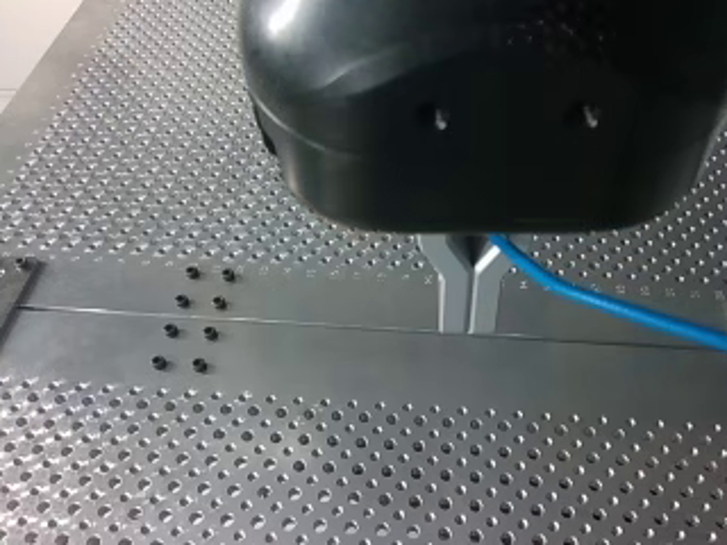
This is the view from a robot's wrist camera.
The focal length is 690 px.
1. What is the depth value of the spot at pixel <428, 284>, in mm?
572 mm
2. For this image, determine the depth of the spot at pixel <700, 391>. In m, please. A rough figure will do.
0.49 m
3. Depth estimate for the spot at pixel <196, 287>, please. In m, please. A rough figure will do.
0.58 m
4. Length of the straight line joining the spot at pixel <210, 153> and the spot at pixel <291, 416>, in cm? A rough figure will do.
31 cm
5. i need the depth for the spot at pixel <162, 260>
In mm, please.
602 mm
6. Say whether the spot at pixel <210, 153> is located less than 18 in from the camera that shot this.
No
